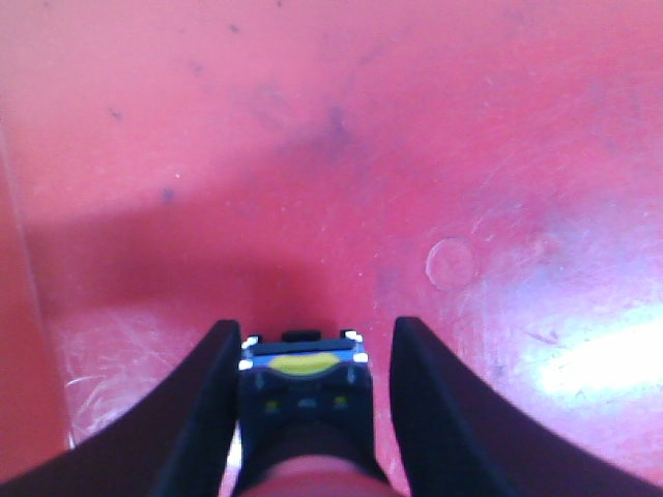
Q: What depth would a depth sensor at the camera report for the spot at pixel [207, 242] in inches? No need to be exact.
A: The camera is 6 inches from the spot at pixel [207, 242].
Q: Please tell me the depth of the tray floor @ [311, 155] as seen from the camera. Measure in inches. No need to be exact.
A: It's 6 inches away.
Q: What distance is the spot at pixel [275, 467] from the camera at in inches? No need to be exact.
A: Estimated at 3 inches.
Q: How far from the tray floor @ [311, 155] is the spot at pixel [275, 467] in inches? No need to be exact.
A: That's roughly 4 inches.
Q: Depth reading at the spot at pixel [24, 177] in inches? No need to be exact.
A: 6 inches from the camera.
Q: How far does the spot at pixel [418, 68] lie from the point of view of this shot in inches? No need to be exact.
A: 6 inches from the camera.
